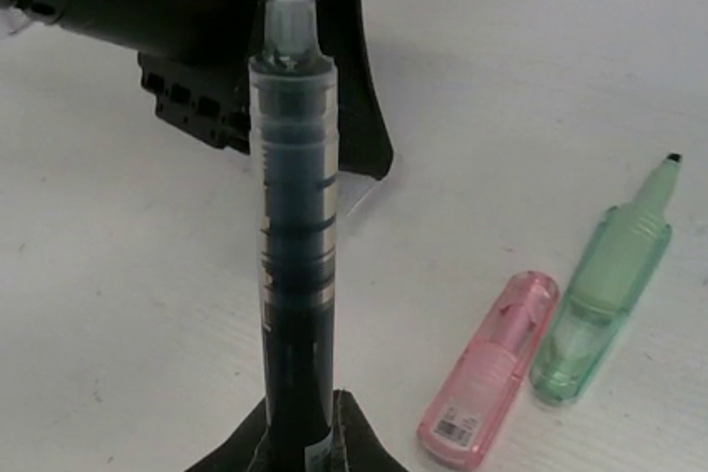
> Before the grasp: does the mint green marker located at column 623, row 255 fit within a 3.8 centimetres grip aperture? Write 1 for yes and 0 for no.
1
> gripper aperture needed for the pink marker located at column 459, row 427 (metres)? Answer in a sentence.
The real-world width of the pink marker located at column 459, row 427 is close to 0.025 metres.
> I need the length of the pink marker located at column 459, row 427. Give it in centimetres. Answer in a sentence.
Along its longest axis, the pink marker located at column 459, row 427 measures 8.6 centimetres.
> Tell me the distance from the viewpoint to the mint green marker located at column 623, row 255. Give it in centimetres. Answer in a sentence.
The mint green marker located at column 623, row 255 is at a depth of 25.4 centimetres.
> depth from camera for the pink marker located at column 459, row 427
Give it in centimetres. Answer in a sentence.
The camera sees the pink marker located at column 459, row 427 at a depth of 24.9 centimetres.
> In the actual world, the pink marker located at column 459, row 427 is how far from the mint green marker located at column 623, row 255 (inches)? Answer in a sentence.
The pink marker located at column 459, row 427 and the mint green marker located at column 623, row 255 sit about 3.7 inches from each other.
